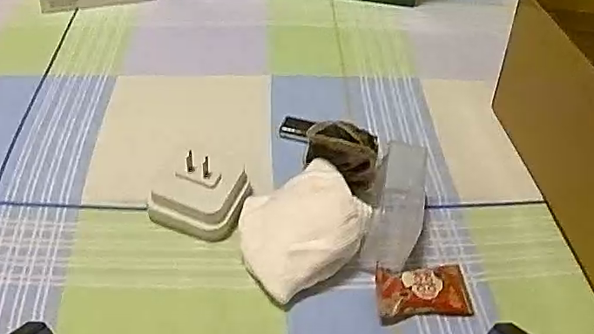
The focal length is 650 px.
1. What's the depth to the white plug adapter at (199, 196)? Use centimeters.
45 cm
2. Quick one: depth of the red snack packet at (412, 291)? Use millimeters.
407 mm
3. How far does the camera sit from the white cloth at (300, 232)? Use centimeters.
42 cm
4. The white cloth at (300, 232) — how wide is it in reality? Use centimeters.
8 cm
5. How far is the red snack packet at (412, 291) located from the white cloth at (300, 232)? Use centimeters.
8 cm
